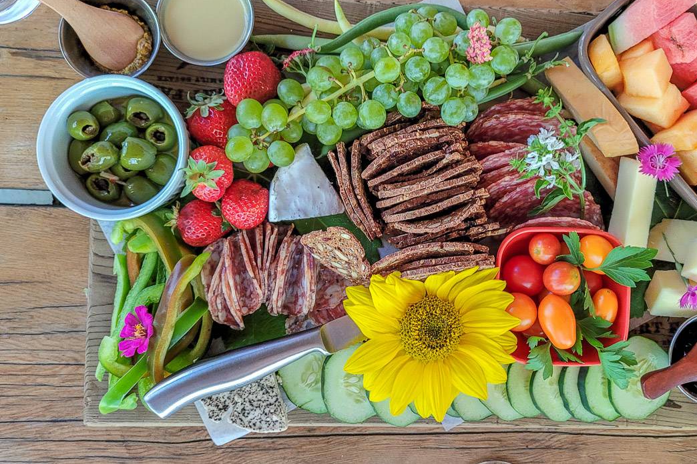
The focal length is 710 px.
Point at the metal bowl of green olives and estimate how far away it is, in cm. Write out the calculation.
Location: (112, 147)
Opposite edges: (38, 137), (186, 157)
Size in pixels = √((186 − 38)² + (157 − 137)²) = 149 px
Actual size ≈ 9.5 cm
Distance from the camera = focal length × actual size / size in pixels = 710 × 9.5 / 149 = 45.3 cm
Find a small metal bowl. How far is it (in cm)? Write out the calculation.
Location: (112, 1)
Opposite edges: (63, 55), (147, 3)
Size in pixels = √((147 − 63)² + (55 − 3)²) = 99 px
Actual size ≈ 6.5 cm
Distance from the camera = focal length × actual size / size in pixels = 710 × 6.5 / 99 = 46.6 cm
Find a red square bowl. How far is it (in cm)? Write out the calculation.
Location: (621, 290)
Opposite edges: (525, 228), (605, 346)
Size in pixels = √((605 − 525)² + (346 − 228)²) = 143 px
Actual size ≈ 9.4 cm
Distance from the camera = focal length × actual size / size in pixels = 710 × 9.4 / 143 = 46.7 cm
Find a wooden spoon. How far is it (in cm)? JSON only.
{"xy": [87, 21], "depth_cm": 44.3}
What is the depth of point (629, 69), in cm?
48.9
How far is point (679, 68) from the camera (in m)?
0.497
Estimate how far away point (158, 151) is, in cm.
46.2
